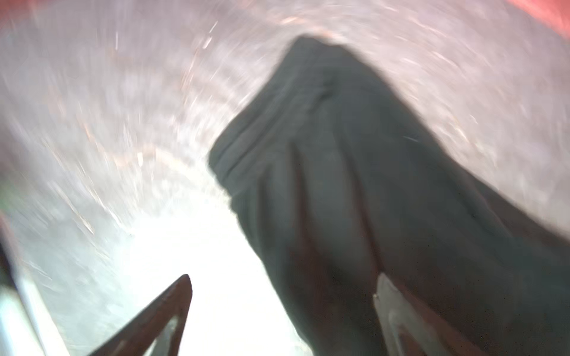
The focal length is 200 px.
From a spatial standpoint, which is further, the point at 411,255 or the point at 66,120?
the point at 66,120

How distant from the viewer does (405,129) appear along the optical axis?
245 mm

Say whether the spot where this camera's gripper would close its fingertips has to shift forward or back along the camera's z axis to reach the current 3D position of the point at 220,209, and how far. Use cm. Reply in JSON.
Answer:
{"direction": "forward", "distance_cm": 13.3}

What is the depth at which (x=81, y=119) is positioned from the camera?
26.0 cm

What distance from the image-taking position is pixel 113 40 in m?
0.296

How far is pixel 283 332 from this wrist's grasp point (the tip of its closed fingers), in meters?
0.137

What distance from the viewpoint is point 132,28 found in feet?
0.993

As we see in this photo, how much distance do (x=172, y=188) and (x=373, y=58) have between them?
312 mm

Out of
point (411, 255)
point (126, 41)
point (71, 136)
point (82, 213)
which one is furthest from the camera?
point (126, 41)

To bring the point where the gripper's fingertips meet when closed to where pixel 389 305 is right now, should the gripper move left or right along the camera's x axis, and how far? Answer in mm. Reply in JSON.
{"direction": "right", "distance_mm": 47}

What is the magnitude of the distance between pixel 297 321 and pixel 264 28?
354mm

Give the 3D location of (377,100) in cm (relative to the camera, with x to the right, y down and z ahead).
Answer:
(12.3, -8.7, 25.6)

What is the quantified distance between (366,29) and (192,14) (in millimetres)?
266

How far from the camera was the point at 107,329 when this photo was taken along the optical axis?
0.195 metres

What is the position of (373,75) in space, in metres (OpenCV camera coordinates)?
(0.125, -0.123, 0.271)

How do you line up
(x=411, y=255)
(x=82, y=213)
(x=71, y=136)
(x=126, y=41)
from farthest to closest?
(x=126, y=41) → (x=71, y=136) → (x=82, y=213) → (x=411, y=255)

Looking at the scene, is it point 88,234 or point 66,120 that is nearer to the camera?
point 88,234

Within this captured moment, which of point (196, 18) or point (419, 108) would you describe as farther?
point (196, 18)

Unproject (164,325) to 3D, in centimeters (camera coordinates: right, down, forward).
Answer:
(-4.4, 5.4, 7.5)

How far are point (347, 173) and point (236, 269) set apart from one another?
0.508ft

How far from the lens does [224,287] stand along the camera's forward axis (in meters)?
0.205

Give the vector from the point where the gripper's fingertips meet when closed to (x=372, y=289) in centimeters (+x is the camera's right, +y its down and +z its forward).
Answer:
(8.8, 5.4, 9.6)

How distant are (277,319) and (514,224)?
10.59 inches

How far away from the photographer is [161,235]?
0.720ft

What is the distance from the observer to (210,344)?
0.627 feet

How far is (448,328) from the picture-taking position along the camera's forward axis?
0.063 m

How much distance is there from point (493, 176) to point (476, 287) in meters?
0.125
